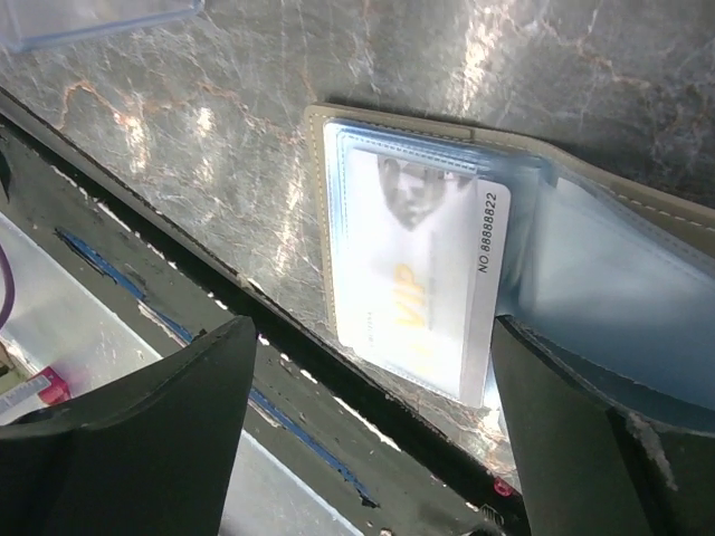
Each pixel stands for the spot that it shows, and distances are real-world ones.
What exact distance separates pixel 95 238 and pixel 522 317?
0.31 meters

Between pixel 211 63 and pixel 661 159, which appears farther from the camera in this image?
pixel 211 63

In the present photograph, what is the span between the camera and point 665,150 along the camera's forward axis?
4.24 inches

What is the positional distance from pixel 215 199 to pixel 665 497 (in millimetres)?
212

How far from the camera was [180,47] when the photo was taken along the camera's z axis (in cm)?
19.2

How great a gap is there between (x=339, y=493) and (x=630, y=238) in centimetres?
25.3

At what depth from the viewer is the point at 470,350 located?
16.0 cm

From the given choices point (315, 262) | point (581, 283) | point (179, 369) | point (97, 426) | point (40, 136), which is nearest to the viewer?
point (97, 426)

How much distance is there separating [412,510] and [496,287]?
17.7 centimetres

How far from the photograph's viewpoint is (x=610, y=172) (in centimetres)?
11.8

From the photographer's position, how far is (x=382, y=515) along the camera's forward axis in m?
0.28

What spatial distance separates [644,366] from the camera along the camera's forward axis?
0.12m

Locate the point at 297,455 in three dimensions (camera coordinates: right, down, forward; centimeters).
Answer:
(-3.8, 12.2, 31.4)

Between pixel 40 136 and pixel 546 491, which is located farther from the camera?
pixel 40 136

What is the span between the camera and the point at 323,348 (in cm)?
25.1

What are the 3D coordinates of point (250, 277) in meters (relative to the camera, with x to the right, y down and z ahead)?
(-0.054, 0.005, 0.247)

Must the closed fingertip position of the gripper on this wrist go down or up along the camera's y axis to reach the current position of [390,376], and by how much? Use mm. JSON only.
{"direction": "down", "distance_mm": 31}

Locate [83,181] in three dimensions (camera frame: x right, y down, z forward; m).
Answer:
(-0.177, -0.056, 0.318)

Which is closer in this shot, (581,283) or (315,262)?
(581,283)

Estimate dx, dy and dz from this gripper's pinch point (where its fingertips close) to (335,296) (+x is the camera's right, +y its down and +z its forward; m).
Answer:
(-0.014, -0.006, 0.042)

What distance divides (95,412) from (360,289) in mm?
111

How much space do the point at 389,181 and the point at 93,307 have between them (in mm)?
367

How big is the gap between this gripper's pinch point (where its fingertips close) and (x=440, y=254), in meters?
0.03

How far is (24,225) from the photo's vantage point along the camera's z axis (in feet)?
1.37

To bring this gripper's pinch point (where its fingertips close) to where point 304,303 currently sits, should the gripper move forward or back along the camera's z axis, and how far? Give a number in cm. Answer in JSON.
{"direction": "forward", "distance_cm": 8.0}

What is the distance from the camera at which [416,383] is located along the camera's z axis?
0.21 meters

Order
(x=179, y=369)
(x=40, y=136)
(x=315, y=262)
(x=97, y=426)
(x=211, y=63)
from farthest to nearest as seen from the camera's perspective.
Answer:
(x=40, y=136) > (x=315, y=262) > (x=211, y=63) > (x=179, y=369) > (x=97, y=426)
